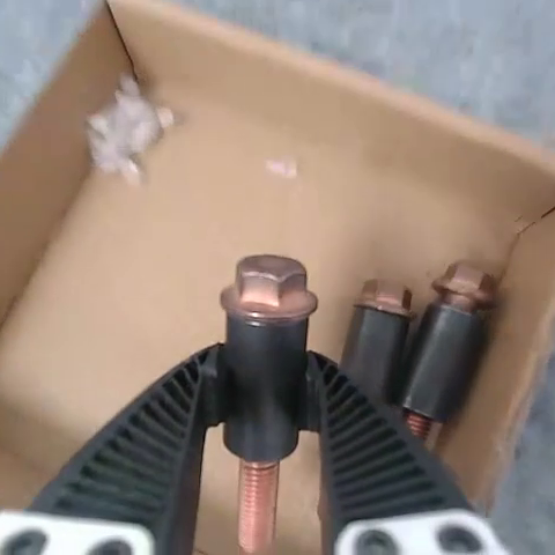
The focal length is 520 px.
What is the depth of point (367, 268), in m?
0.211
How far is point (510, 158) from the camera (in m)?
0.179
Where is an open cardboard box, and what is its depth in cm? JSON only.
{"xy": [16, 220], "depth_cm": 20.4}
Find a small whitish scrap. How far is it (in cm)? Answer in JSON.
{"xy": [124, 127], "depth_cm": 22.1}
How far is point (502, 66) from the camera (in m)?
0.230
